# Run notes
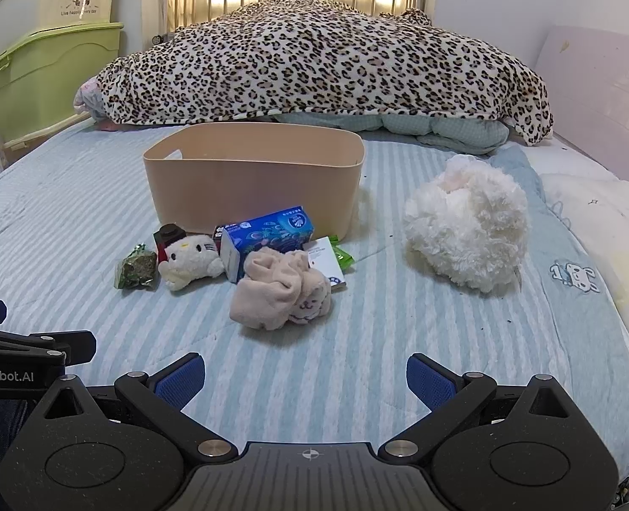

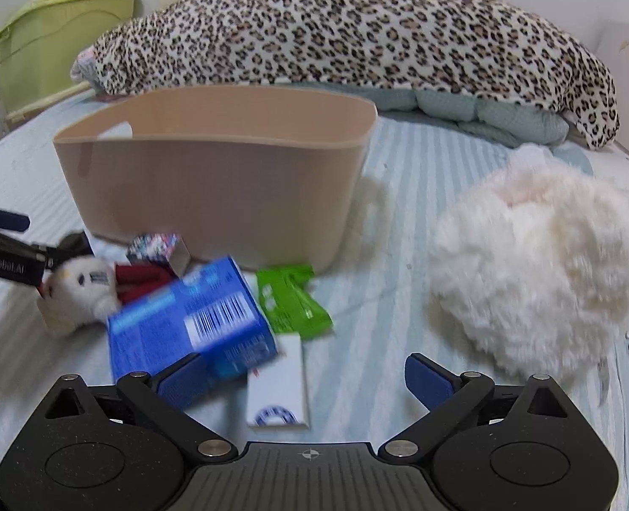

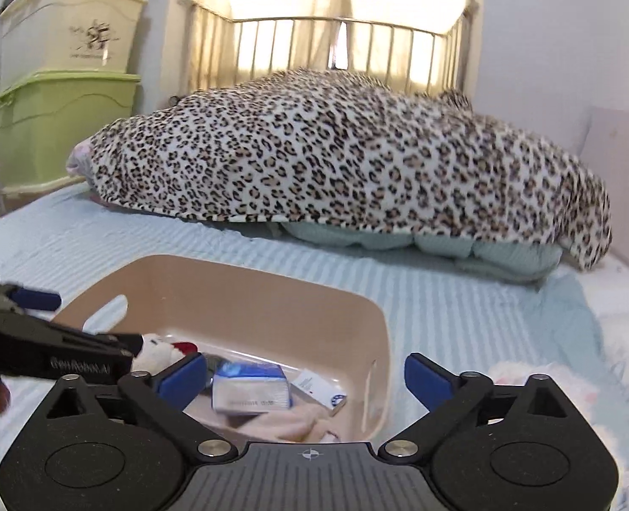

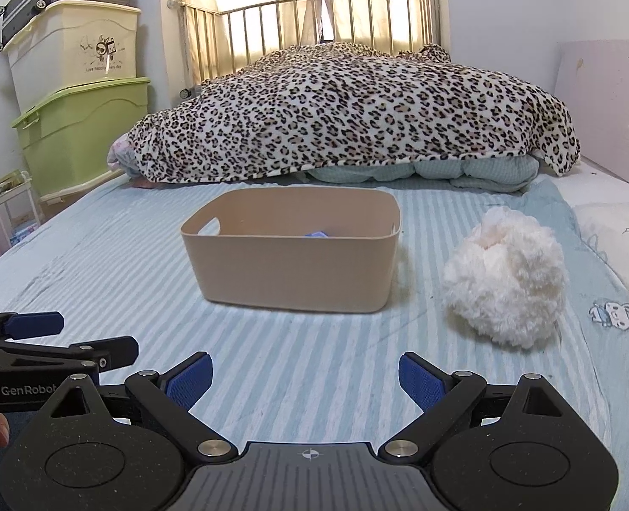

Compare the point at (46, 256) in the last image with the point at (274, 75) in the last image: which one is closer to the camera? the point at (46, 256) in the last image
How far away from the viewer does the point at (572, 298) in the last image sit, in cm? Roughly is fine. roughly 37 centimeters
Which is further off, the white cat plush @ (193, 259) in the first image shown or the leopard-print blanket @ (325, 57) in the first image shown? the leopard-print blanket
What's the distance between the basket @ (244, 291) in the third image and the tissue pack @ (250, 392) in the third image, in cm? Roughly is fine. roughly 14 centimeters
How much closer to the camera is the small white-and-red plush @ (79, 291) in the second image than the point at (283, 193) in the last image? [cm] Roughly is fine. 37 centimeters
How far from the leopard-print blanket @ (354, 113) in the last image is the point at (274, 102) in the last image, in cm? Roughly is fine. roughly 23 centimeters
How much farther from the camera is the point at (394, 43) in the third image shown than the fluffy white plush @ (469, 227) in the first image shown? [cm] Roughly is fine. 121 centimeters
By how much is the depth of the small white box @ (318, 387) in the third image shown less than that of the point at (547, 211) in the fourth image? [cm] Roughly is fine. 28 centimeters
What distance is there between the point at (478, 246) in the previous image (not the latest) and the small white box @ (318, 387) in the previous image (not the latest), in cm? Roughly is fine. roughly 50 centimeters
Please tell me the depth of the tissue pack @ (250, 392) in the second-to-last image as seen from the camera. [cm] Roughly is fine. roughly 24 centimeters
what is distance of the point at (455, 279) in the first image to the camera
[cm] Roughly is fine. roughly 35 centimeters
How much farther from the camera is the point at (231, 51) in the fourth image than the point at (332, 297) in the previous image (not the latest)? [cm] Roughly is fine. 150 centimeters
